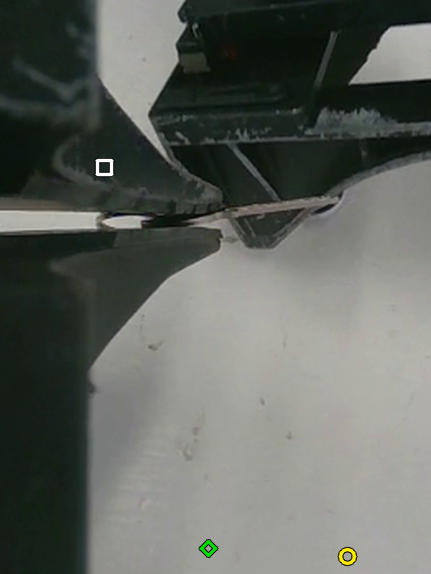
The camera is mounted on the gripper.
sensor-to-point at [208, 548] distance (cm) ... 23.2
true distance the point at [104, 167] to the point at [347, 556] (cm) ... 20.4
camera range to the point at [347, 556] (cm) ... 24.0
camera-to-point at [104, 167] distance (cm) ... 8.3
